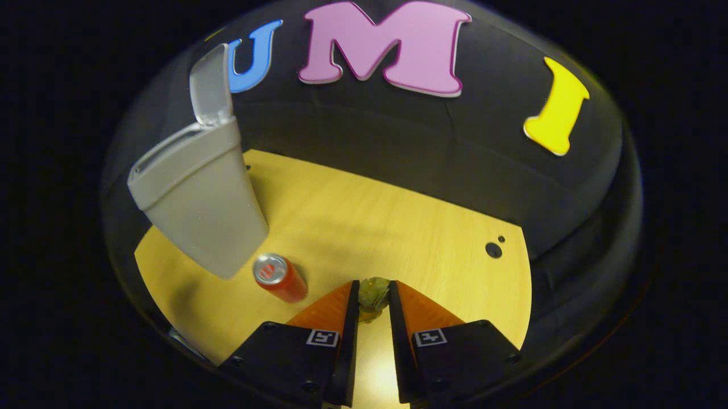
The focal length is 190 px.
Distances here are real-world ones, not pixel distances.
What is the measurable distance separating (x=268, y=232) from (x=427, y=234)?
1.234ft

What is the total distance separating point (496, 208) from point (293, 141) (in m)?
0.69

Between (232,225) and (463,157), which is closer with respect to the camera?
(232,225)

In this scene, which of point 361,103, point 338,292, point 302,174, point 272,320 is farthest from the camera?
point 302,174

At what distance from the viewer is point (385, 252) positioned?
0.37 m

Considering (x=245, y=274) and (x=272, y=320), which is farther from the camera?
(x=245, y=274)

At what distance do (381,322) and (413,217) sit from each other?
0.29 m

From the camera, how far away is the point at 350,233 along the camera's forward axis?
399mm

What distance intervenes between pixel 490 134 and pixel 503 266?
0.37 meters

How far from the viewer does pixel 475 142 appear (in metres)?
0.33

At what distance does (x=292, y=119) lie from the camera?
0.43 meters

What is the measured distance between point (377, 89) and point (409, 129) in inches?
5.01

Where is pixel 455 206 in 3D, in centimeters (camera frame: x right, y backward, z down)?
(26.6, -49.2, -1.1)

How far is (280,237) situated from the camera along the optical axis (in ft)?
1.21

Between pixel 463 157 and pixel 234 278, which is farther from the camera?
pixel 463 157

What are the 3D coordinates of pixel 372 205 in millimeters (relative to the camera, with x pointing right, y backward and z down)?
(18, -468, -13)

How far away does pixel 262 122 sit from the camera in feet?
1.54

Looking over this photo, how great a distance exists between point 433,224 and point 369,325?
30.8cm

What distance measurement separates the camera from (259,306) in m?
0.25

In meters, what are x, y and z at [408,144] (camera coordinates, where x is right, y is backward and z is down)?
(0.101, -0.402, -0.179)

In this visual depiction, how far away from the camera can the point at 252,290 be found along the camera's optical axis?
271mm

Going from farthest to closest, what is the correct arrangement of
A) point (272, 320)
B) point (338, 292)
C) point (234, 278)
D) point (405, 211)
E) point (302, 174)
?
point (302, 174)
point (405, 211)
point (234, 278)
point (272, 320)
point (338, 292)

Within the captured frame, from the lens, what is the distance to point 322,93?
13.32 inches
